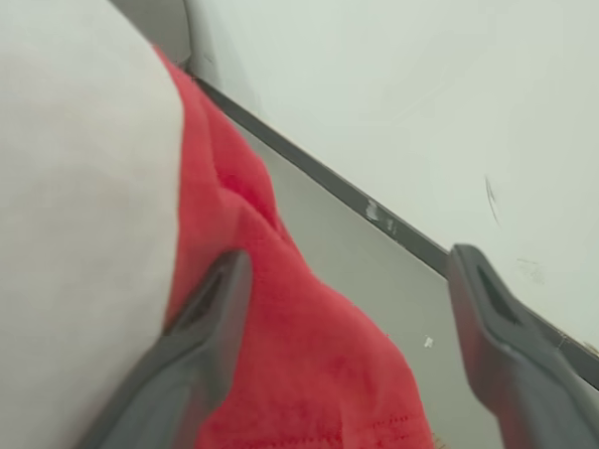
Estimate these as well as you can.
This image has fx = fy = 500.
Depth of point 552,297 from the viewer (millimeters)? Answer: The camera sees point 552,297 at a depth of 596 millimeters.
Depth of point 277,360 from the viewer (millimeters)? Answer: The camera sees point 277,360 at a depth of 118 millimeters.
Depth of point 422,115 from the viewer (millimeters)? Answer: The camera sees point 422,115 at a depth of 639 millimeters.
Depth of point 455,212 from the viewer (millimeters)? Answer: The camera sees point 455,212 at a depth of 668 millimeters.
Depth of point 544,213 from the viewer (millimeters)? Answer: The camera sees point 544,213 at a depth of 553 millimeters.
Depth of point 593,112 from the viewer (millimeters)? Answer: The camera sees point 593,112 at a depth of 460 millimeters.
